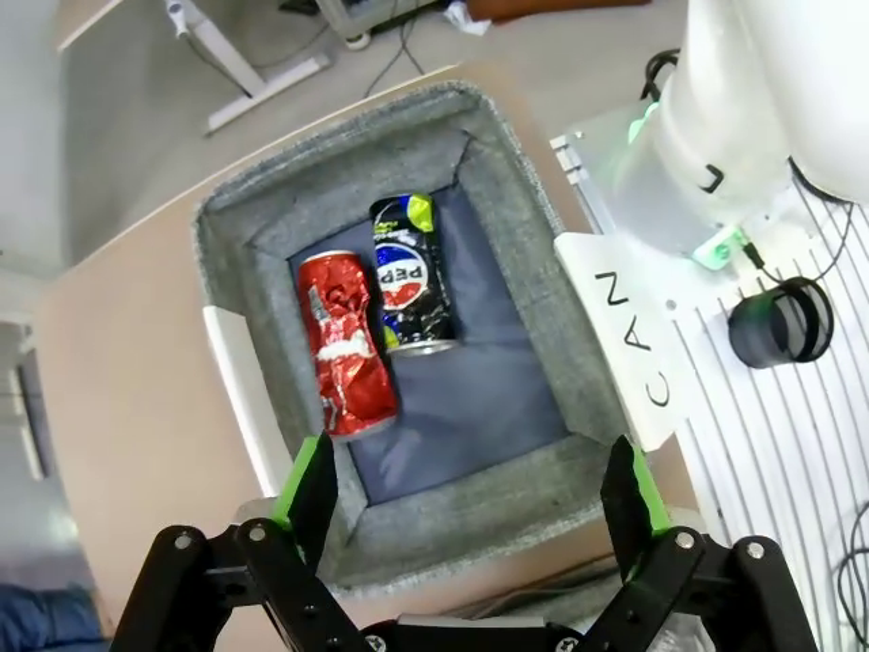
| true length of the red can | 13.0 cm |
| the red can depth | 32.9 cm |
